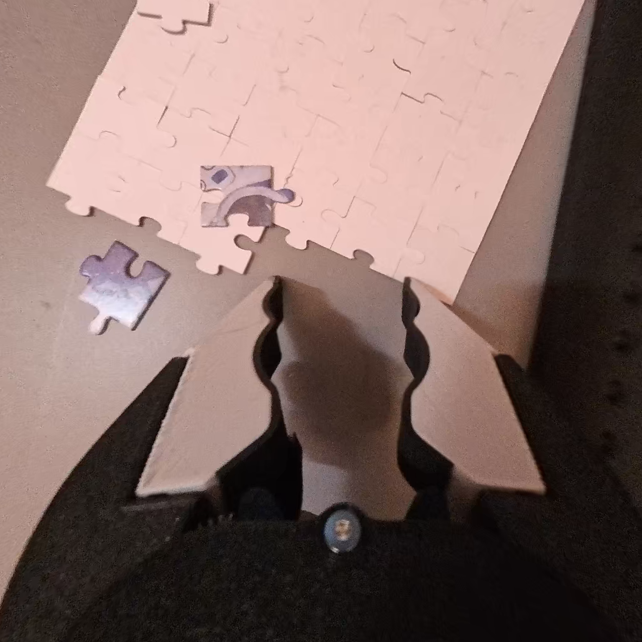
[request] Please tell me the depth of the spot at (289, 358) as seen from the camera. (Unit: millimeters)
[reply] 156 mm.
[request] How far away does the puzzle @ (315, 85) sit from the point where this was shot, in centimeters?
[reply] 15.6 cm.
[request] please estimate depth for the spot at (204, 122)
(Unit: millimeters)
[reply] 157 mm.
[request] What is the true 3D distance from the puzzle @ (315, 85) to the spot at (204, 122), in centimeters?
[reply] 5.4 cm.
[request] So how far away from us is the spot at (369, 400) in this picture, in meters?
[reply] 0.155 m.
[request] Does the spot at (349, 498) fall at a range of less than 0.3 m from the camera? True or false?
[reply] True.
